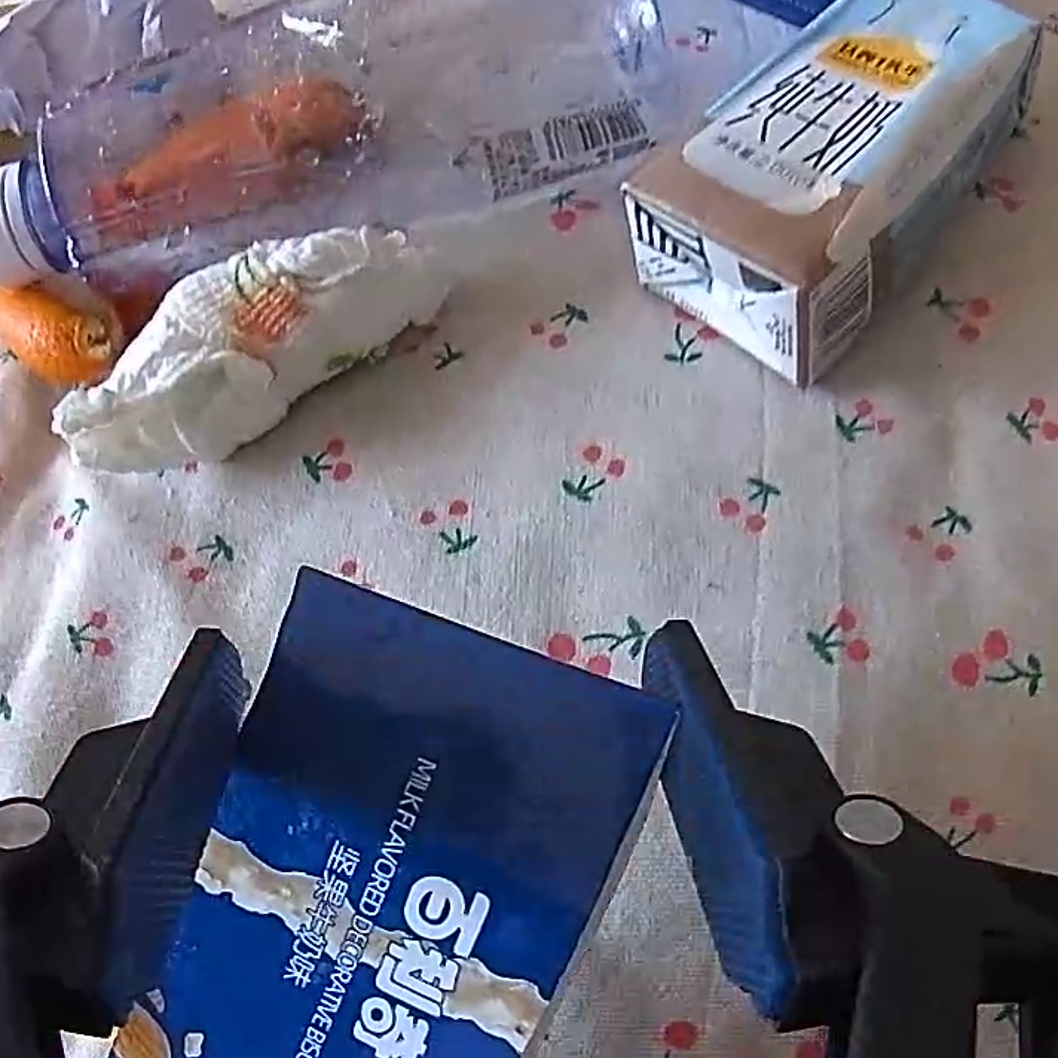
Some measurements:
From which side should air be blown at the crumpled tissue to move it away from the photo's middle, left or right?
right
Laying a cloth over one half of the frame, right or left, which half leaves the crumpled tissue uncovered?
right
